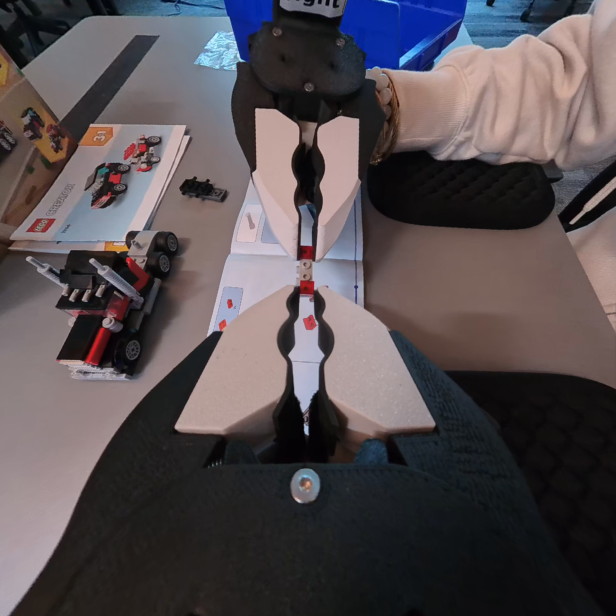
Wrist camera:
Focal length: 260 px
Depth check: which is nearer the camera, point (441,394) or point (243,235)?
[A] point (243,235) [B] point (441,394)
[B]
Which is closer: point (241,219), point (156,426)?
[A] point (241,219) [B] point (156,426)
[B]
Which object, point (577,451) or point (512,214), has more distance to the camera?
[A] point (512,214) [B] point (577,451)
[A]
How far back from the lens is point (5,264)?
[A] 134 mm [B] 246 mm
[B]
